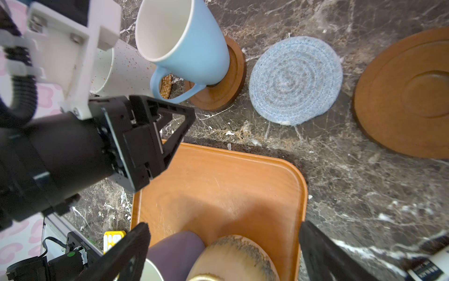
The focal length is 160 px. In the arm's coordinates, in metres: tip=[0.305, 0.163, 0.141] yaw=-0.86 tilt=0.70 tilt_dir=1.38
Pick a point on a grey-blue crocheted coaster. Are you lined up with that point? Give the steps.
Grey-blue crocheted coaster: at (295, 80)
Where the gripper would land if it went straight down: (268, 188)
Gap right in the image ~ 0.034 m
Gap up in the image ~ 0.129 m
Image right, in the arm's axes = (cos(yaw), sin(yaw)) = (cos(-0.86), sin(-0.86)) = (0.652, -0.758)
Image up, in the arm's axes = (-sin(yaw), cos(yaw)) = (0.758, 0.652)
Move = gap right * image right + gap up * image up = 0.034 * (0.652, -0.758) + 0.129 * (0.758, 0.652) = (0.120, 0.058) m
Goal = tip + move = (0.305, 0.163) + (0.120, 0.058) = (0.425, 0.221) m
Distance to move = sqrt(0.120**2 + 0.058**2) = 0.133 m
Lined up (within 0.02 m)? 0.133 >= 0.02, so no
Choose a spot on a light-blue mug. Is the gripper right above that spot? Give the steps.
Light-blue mug: at (187, 41)
Where the gripper would land if it went straight down: (268, 188)
Gap right in the image ~ -0.053 m
Gap up in the image ~ 0.142 m
Image right, in the arm's axes = (cos(yaw), sin(yaw)) = (cos(-0.86), sin(-0.86)) = (0.652, -0.758)
Image up, in the arm's axes = (-sin(yaw), cos(yaw)) = (0.758, 0.652)
Move = gap right * image right + gap up * image up = -0.053 * (0.652, -0.758) + 0.142 * (0.758, 0.652) = (0.073, 0.133) m
Goal = tip + move = (0.305, 0.163) + (0.073, 0.133) = (0.378, 0.296) m
Distance to move = sqrt(0.073**2 + 0.133**2) = 0.152 m
Lined up (within 0.02 m)? 0.152 >= 0.02, so no
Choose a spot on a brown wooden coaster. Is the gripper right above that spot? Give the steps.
Brown wooden coaster: at (230, 83)
Where the gripper would land if it went straight down: (268, 188)
Gap right in the image ~ -0.053 m
Gap up in the image ~ 0.141 m
Image right, in the arm's axes = (cos(yaw), sin(yaw)) = (cos(-0.86), sin(-0.86)) = (0.652, -0.758)
Image up, in the arm's axes = (-sin(yaw), cos(yaw)) = (0.758, 0.652)
Move = gap right * image right + gap up * image up = -0.053 * (0.652, -0.758) + 0.141 * (0.758, 0.652) = (0.072, 0.132) m
Goal = tip + move = (0.305, 0.163) + (0.072, 0.132) = (0.377, 0.295) m
Distance to move = sqrt(0.072**2 + 0.132**2) = 0.150 m
Lined up (within 0.02 m)? 0.150 >= 0.02, so no
